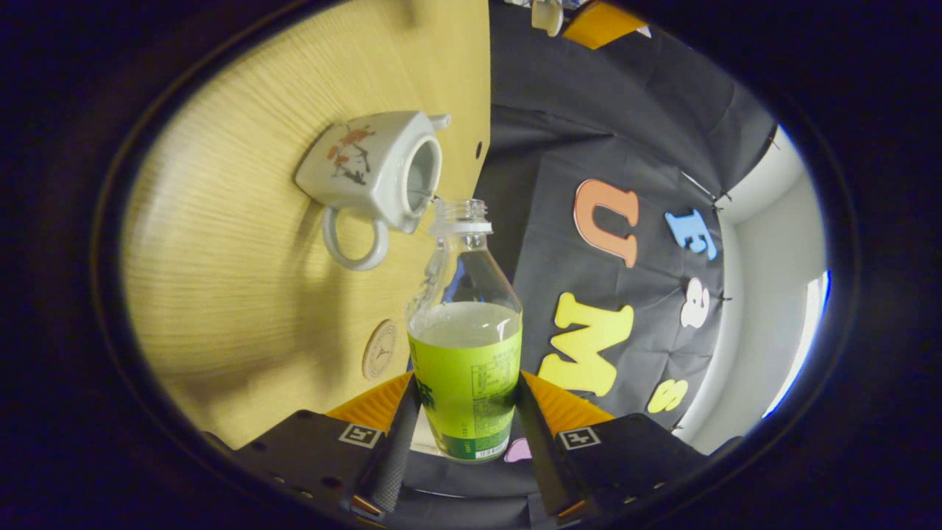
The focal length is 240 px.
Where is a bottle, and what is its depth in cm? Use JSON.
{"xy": [466, 310], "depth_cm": 10.2}
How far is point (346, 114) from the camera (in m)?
0.11
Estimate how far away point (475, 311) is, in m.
0.10
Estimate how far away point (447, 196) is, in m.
0.41
